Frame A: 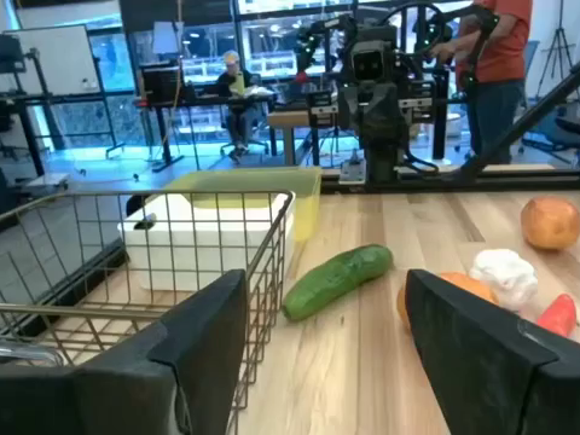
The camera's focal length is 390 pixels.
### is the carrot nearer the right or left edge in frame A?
right

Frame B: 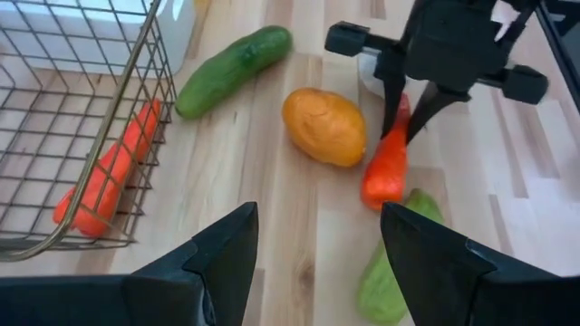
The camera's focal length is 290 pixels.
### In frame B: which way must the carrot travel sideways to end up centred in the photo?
left

